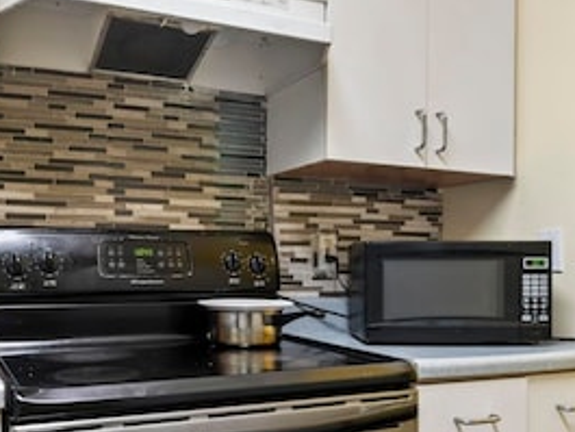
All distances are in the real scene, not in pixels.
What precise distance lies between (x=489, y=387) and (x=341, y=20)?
3.25ft

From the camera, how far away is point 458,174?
2063mm

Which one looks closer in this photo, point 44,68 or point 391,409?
point 391,409

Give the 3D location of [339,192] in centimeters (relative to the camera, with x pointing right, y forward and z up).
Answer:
(16, 218, 7)

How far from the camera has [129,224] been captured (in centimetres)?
183

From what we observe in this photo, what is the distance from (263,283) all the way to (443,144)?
0.64 m

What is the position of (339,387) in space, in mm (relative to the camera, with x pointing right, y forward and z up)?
(98, 1299, -336)

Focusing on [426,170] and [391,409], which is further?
[426,170]

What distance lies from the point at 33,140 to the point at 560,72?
1.45 m

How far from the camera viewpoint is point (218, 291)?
5.90ft

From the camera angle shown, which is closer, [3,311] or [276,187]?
[3,311]

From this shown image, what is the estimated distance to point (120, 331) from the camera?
1670mm

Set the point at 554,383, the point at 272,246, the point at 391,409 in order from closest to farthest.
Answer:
the point at 391,409
the point at 554,383
the point at 272,246

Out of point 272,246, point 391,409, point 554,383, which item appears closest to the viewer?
point 391,409

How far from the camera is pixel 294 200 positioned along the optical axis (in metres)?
2.09

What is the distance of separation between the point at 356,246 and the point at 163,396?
0.83 meters

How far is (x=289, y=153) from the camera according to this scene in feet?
6.39

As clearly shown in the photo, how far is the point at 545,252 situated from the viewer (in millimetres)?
1750

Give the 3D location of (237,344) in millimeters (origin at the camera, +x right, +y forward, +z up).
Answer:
(-128, 1652, -322)

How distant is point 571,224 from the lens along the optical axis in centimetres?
193

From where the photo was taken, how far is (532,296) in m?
1.72

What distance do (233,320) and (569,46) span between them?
119 cm

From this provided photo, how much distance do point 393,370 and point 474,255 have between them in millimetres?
495
